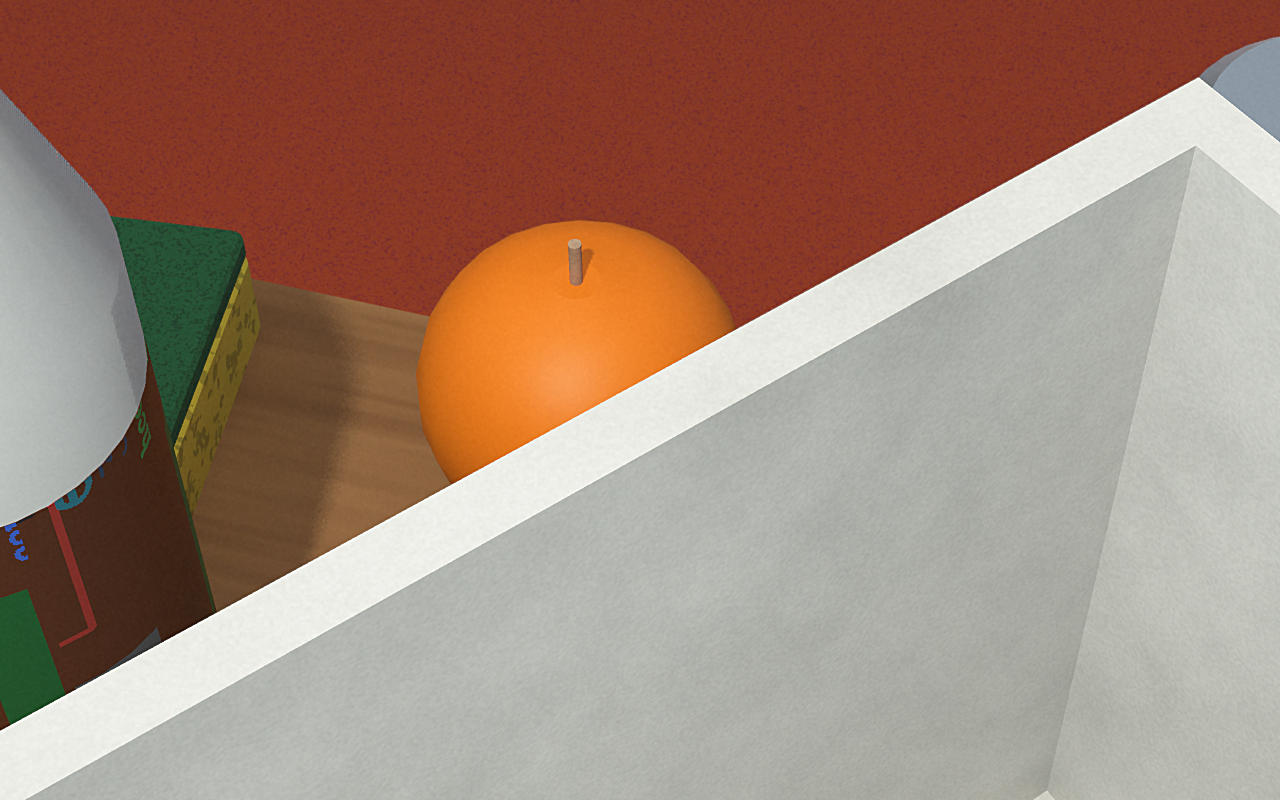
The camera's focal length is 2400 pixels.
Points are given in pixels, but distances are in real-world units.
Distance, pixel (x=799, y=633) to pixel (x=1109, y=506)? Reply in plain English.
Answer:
Taking depth into account, pixel (x=799, y=633) and pixel (x=1109, y=506) are 6.5 cm apart.
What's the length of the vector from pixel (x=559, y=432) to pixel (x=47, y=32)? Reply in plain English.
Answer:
From pixel (x=559, y=432) to pixel (x=47, y=32) it is 145.3 cm.
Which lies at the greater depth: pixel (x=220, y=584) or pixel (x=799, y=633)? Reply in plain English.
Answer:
Depth comparison of pixel (x=220, y=584) and pixel (x=799, y=633): the farther is pixel (x=220, y=584).
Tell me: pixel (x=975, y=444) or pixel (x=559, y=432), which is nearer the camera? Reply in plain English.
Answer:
In the depth comparison of pixel (x=975, y=444) and pixel (x=559, y=432), the closer one is pixel (x=559, y=432).
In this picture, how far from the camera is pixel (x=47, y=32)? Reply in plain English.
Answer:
The z-distance from the camera to pixel (x=47, y=32) is 166.0 cm.
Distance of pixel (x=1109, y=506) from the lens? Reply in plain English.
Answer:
Pixel (x=1109, y=506) sits 37.8 cm from the camera.
